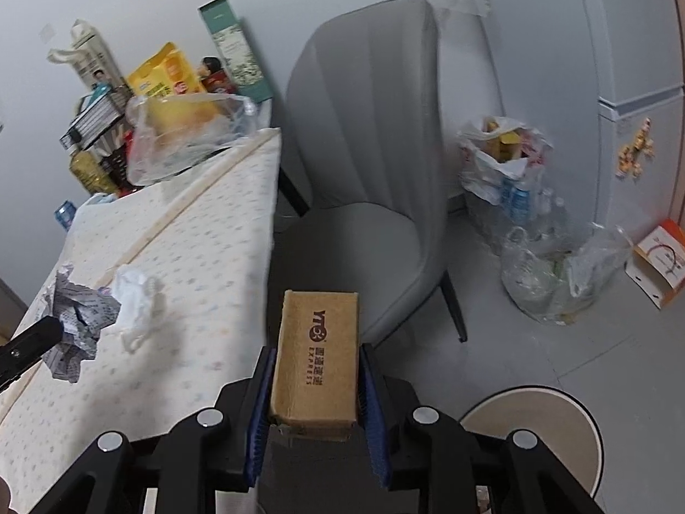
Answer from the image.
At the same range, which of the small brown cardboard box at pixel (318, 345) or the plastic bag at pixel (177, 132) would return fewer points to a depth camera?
the small brown cardboard box

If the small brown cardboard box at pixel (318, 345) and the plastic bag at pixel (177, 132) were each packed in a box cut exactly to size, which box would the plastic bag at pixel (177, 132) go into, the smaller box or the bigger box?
the bigger box

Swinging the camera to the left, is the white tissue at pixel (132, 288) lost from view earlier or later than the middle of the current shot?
later

